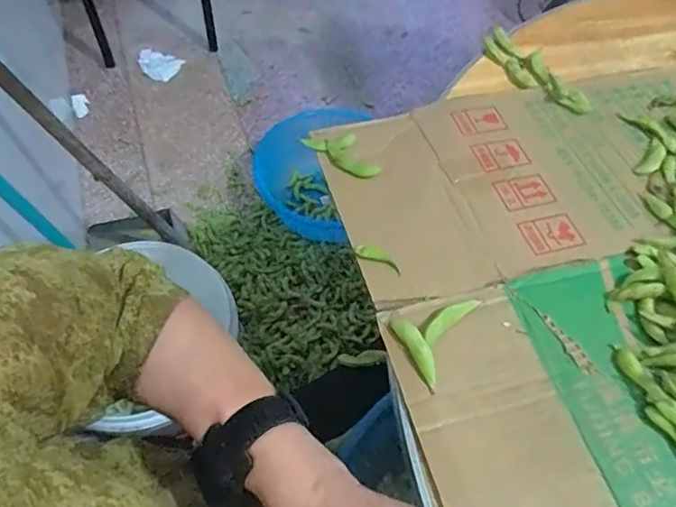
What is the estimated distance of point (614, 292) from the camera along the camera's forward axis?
1.458 feet

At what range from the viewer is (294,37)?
1862 millimetres

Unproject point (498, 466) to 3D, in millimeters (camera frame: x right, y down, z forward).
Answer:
(112, 149, 363)

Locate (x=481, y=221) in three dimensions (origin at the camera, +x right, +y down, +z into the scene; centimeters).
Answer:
(13.5, -3.0, 48.8)

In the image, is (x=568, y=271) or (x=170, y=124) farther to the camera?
(x=170, y=124)

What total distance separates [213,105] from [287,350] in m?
0.971

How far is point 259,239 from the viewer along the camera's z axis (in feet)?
4.434

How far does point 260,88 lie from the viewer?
5.814 feet

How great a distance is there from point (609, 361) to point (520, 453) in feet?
0.367

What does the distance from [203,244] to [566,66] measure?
97.9cm

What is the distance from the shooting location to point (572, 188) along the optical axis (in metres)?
0.507

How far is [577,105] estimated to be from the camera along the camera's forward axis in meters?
0.575

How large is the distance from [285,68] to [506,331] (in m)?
1.583

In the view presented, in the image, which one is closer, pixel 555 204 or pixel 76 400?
pixel 76 400

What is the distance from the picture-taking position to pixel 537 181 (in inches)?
20.20

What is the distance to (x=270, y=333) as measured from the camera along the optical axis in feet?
3.680

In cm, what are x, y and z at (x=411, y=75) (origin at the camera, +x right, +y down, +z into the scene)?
(25.4, -62.0, 180.9)

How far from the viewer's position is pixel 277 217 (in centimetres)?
142.1

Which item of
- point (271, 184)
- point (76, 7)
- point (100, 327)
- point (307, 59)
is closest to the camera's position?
point (100, 327)

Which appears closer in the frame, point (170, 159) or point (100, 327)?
point (100, 327)

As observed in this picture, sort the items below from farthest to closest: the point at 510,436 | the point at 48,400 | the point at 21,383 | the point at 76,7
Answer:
1. the point at 76,7
2. the point at 510,436
3. the point at 48,400
4. the point at 21,383

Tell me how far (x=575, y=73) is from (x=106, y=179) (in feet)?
2.764

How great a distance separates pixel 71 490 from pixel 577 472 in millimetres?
318
